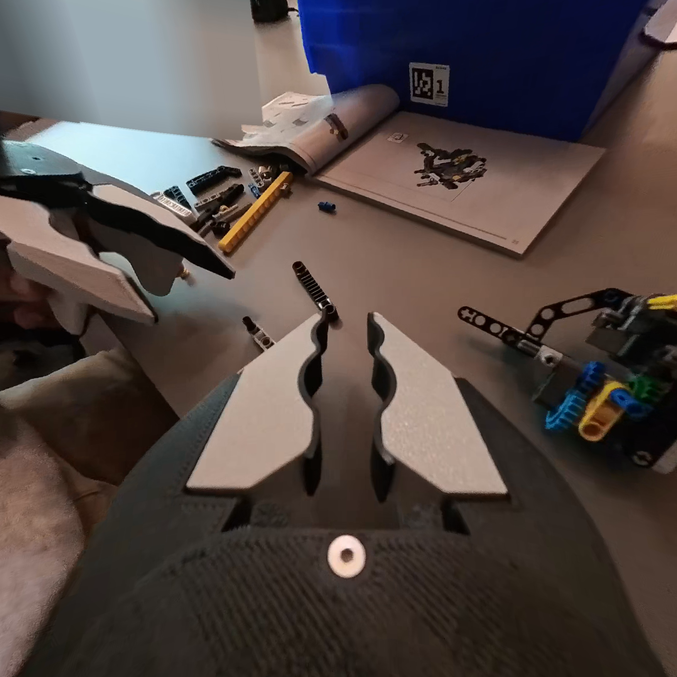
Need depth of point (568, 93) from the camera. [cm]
21 cm.
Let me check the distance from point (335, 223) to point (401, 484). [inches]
8 in.
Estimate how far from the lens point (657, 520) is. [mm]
110 mm.
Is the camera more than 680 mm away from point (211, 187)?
No.
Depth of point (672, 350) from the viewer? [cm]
10 cm.
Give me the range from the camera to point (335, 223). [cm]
25 cm.
